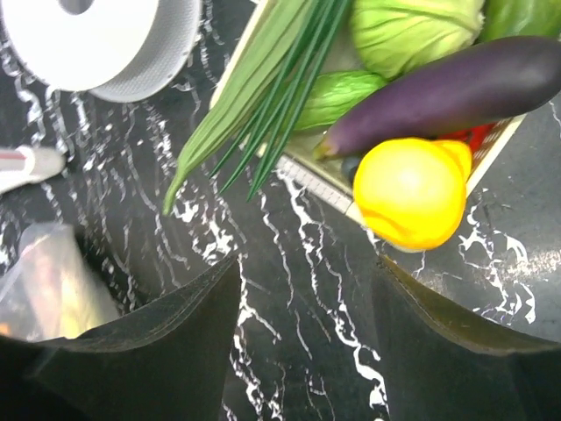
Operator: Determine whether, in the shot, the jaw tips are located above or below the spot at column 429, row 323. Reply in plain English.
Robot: In the shot, the jaw tips are above the spot at column 429, row 323.
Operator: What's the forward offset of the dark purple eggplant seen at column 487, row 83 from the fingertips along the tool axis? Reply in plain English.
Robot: 12.0cm forward.
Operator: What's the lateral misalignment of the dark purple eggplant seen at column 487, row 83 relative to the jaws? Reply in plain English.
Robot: That's 10.9cm right.
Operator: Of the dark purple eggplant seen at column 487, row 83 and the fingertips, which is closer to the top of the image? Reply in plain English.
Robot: The dark purple eggplant seen at column 487, row 83 is closer to the top edge than the fingertips.
